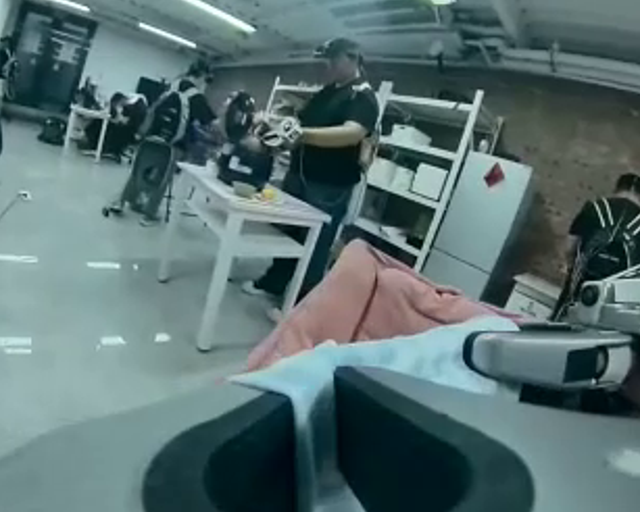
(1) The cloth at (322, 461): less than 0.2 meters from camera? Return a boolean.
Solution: true
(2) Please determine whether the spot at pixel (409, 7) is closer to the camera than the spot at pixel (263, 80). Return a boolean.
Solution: true
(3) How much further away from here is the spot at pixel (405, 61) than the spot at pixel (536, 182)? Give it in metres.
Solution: 0.82
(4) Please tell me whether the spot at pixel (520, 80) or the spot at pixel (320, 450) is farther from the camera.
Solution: spot at pixel (520, 80)
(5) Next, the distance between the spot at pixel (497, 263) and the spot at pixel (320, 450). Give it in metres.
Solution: 2.57
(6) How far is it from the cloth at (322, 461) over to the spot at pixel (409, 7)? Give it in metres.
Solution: 3.66
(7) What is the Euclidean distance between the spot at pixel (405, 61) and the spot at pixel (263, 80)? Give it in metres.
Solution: 2.45
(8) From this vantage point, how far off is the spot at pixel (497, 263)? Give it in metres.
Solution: 2.28
